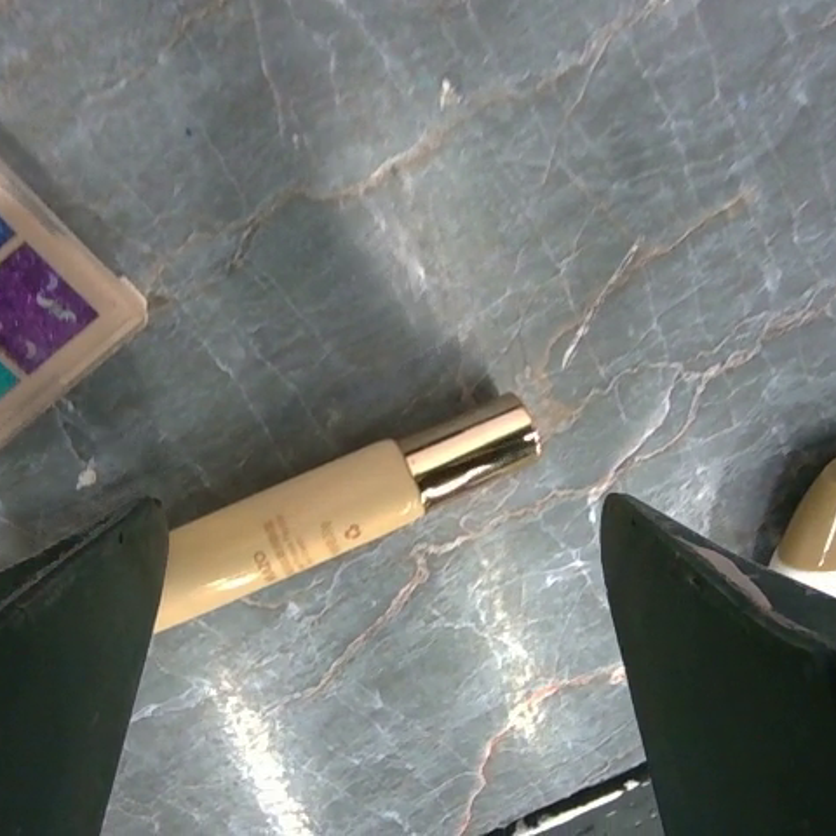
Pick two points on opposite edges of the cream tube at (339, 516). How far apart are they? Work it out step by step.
Actual size ≈ 1.8 cm
Endpoints: (319, 467), (353, 547)
Size in pixels = √((353 - 319)² + (547 - 467)²) = 87 px
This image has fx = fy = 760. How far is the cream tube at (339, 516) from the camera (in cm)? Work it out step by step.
Depth = focal length · actual size / size in pixels = 760 · 1.8 / 87 = 15.7 cm
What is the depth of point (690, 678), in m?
0.106
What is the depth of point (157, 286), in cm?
14.5
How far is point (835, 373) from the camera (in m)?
0.203
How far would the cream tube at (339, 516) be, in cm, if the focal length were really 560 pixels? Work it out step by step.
Depth = focal length · actual size / size in pixels = 560 · 1.8 / 87 = 11.6 cm
